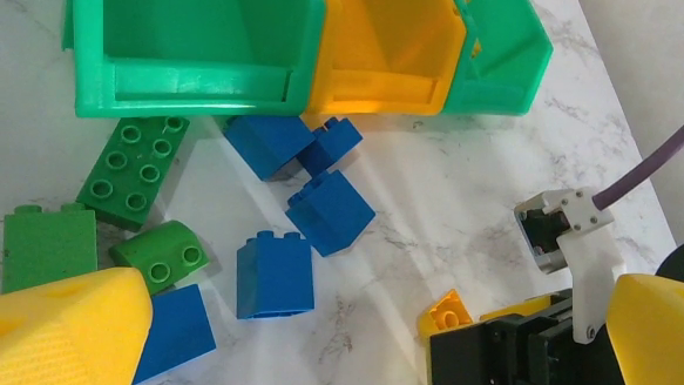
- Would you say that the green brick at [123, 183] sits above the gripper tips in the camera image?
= yes
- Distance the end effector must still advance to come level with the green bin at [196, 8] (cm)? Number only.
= 24.0
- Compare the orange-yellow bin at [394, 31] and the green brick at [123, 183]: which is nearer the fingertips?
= green brick
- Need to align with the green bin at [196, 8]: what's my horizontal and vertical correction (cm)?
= 12.3 left, then 0.7 up
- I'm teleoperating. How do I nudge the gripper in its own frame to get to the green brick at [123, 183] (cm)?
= 12.6 left, then 5.0 down, then 11.6 forward
